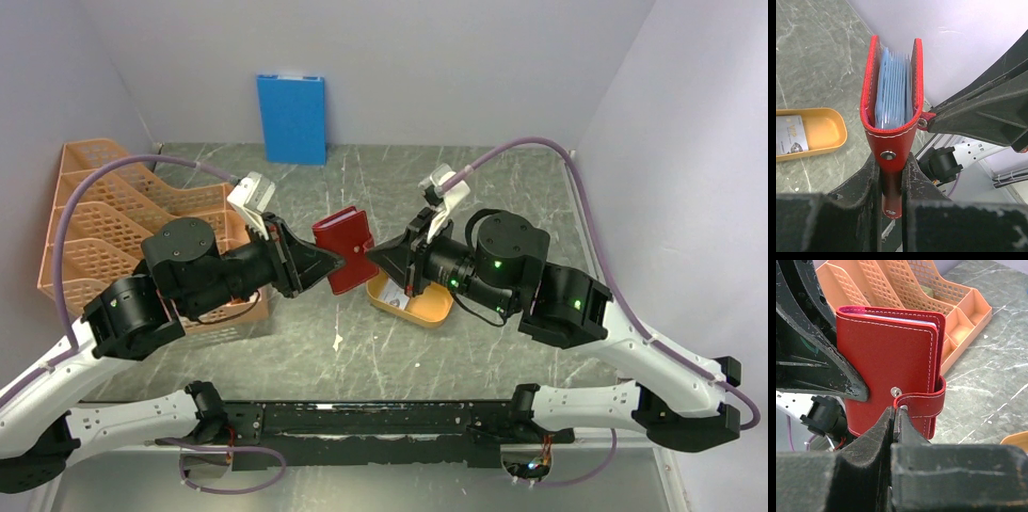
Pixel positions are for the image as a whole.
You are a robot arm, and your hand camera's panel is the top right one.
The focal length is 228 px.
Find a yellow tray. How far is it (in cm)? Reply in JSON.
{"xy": [824, 128], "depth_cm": 55.1}
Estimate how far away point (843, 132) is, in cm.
54.7
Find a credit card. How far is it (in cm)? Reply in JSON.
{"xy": [788, 135], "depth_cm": 47.4}
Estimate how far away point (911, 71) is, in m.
0.116
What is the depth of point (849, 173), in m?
0.545
